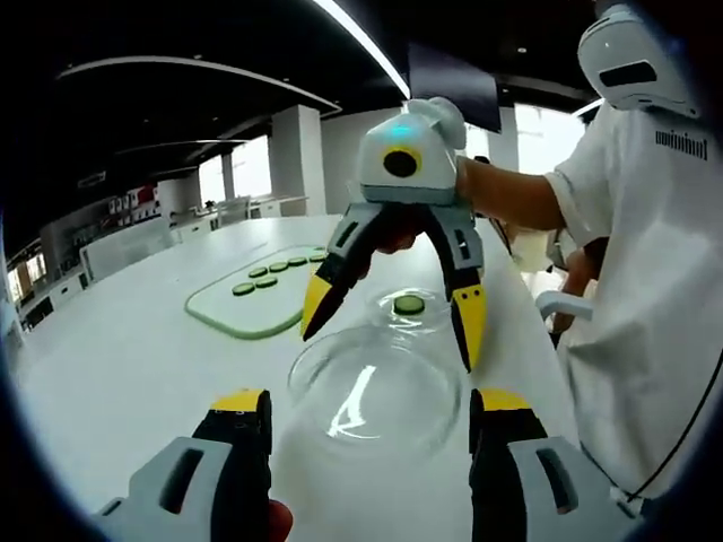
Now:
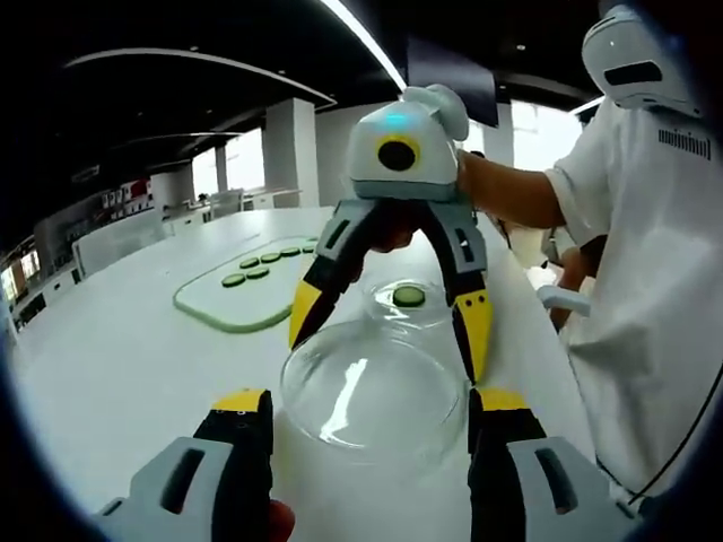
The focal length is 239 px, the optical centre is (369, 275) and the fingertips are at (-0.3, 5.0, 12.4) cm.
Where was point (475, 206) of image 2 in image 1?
[475, 209]
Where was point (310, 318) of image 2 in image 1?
[319, 311]
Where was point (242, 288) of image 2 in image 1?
[252, 296]
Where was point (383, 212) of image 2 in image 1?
[389, 215]
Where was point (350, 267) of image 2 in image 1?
[358, 264]
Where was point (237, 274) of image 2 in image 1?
[247, 283]
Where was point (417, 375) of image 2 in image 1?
[417, 379]
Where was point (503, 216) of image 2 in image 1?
[506, 219]
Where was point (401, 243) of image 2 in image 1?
[405, 244]
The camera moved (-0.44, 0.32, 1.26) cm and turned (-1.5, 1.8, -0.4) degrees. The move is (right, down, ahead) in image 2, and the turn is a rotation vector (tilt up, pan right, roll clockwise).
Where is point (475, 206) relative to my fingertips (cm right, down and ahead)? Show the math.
Match in image 1: (475, 209)
Lens distortion: small
Corrected for the turn = (475, 209) rotated by (1.5, -1.8, 0.4) degrees = (467, 204)
Parallax in x = 467 - 475 = -8 px, too small to triangulate
Estimated depth: about 24.1 cm
Right of the camera: about 11.9 cm
Down from the camera: about -7.8 cm
Offset = (right, down, depth) - fingertips = (11.9, -7.8, 24.1) - (-0.3, 5.0, 12.4) = (12.2, -12.8, 11.7) cm
Would closing now pinch that exact spot? no
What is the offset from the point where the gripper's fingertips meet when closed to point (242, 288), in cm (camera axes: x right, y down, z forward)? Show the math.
Match in image 1: (252, 296)
Lens distortion: small
Corrected for the turn = (252, 296) rotated by (1.5, -1.8, 0.4) degrees = (243, 289)
Parallax in x = 243 - 242 = 1 px, too small to triangulate
Estimated depth: about 25.8 cm
Right of the camera: about -15.2 cm
Down from the camera: about 1.6 cm
Offset = (right, down, depth) - fingertips = (-15.2, 1.6, 25.8) - (-0.3, 5.0, 12.4) = (-14.9, -3.4, 13.4) cm
Would closing now pinch that exact spot? no
